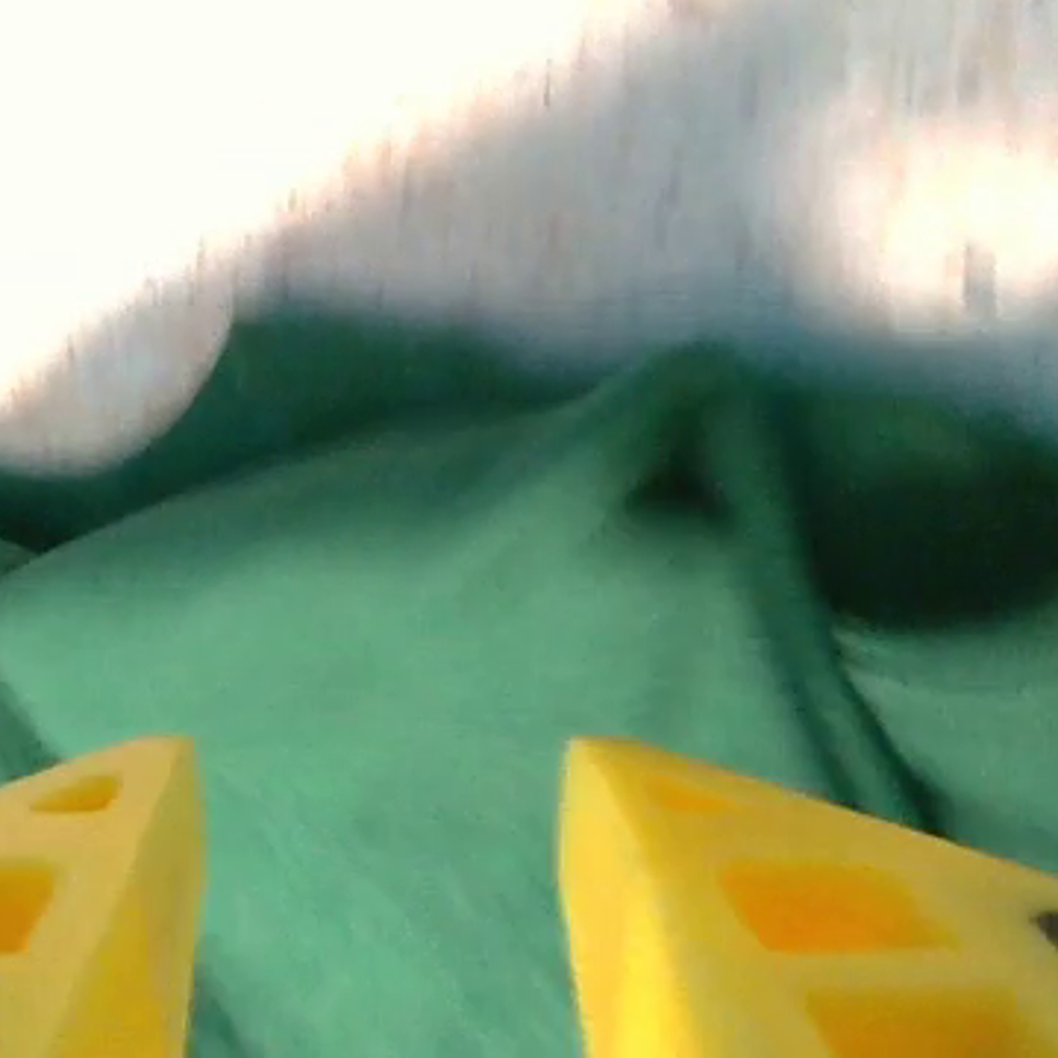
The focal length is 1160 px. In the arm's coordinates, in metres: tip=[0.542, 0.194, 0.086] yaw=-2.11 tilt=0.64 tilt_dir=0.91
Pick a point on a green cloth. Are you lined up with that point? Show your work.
Green cloth: pixel (407, 559)
Where the gripper would land if lowered vertically: (639, 532)
Error right in the image ≈ -0.029 m
Error up in the image ≈ -0.012 m
Image right, in the arm's axes = (cos(yaw), sin(yaw)) = (cos(-2.11), sin(-2.11)) = (-0.513, -0.858)
Image up, in the arm's axes = (-sin(yaw), cos(yaw)) = (0.858, -0.513)
Move = error right × image right + error up × image up = -0.029 × (-0.513, -0.858) + (-0.012) × (0.858, -0.513) = (0.005, 0.031) m
Target = tip + move = (0.542, 0.194) + (0.005, 0.031) = (0.547, 0.225) m
Length of the move = √(0.005² + 0.031²) = 0.031 m
Lined up (within 0.02 m)? 0.031 ≥ 0.02, so no
